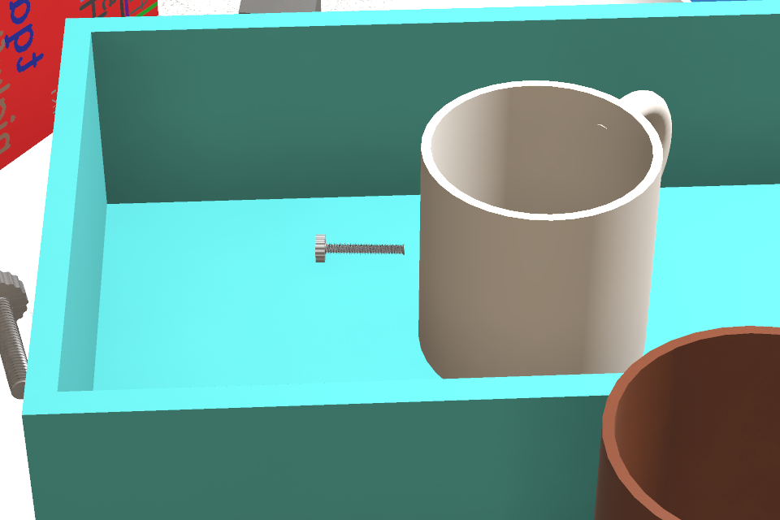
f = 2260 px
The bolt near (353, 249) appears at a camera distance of 0.773 meters.
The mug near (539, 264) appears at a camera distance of 0.680 meters.
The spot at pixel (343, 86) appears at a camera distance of 0.776 meters.
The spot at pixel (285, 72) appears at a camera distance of 0.772 meters.
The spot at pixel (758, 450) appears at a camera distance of 0.607 meters.
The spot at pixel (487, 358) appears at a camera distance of 0.708 meters.
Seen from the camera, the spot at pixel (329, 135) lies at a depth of 0.789 meters.
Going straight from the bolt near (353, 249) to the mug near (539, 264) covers 0.109 meters.
